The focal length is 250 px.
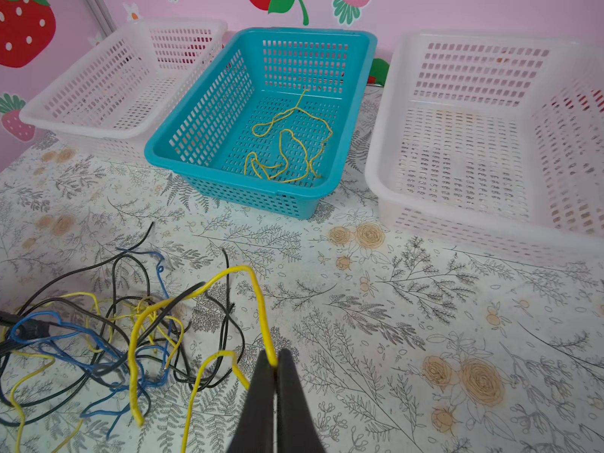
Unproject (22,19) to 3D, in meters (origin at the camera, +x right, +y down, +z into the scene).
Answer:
(-0.603, -0.417, 0.474)

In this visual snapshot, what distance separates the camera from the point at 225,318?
1.019 ft

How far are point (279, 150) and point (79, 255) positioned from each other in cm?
35.7

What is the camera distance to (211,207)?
1.301ft

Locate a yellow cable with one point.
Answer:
(258, 291)

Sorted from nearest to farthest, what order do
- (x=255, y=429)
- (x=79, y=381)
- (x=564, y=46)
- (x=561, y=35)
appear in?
(x=255, y=429) < (x=79, y=381) < (x=564, y=46) < (x=561, y=35)

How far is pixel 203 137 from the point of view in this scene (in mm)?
407

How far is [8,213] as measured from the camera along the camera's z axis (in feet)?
1.319

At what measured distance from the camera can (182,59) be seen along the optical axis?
0.573m

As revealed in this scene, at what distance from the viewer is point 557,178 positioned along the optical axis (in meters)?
0.365

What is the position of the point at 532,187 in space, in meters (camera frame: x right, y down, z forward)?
(0.318, -0.052, 0.390)

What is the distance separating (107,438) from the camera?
25.1 centimetres

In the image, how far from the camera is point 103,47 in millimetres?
483

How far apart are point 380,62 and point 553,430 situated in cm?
56.8

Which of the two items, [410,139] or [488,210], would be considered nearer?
[488,210]

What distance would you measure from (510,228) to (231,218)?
1.067 ft

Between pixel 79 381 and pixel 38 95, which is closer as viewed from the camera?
pixel 79 381

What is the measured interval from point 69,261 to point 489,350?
560 mm
